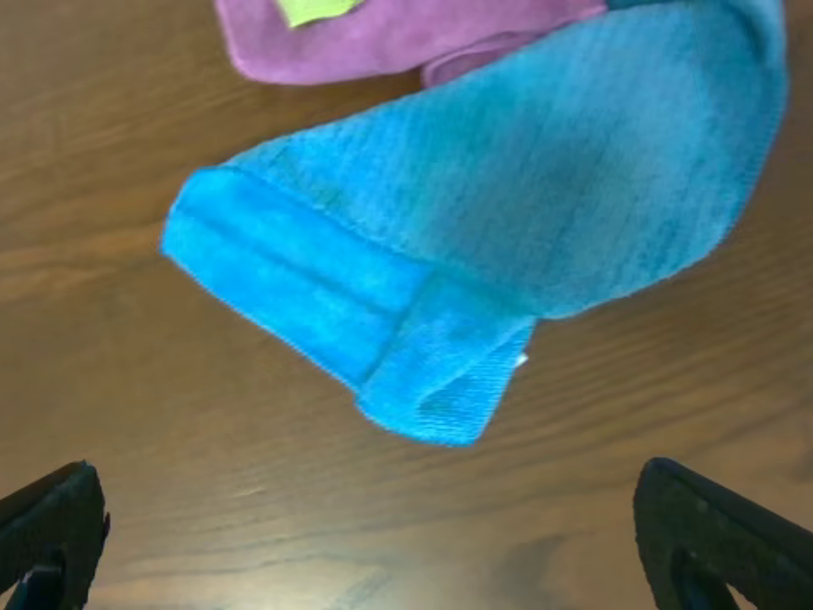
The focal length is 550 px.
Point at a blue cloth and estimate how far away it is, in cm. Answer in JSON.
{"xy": [454, 217], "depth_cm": 25.6}
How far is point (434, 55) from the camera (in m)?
0.270
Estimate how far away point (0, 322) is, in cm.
31.1
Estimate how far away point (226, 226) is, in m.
0.287
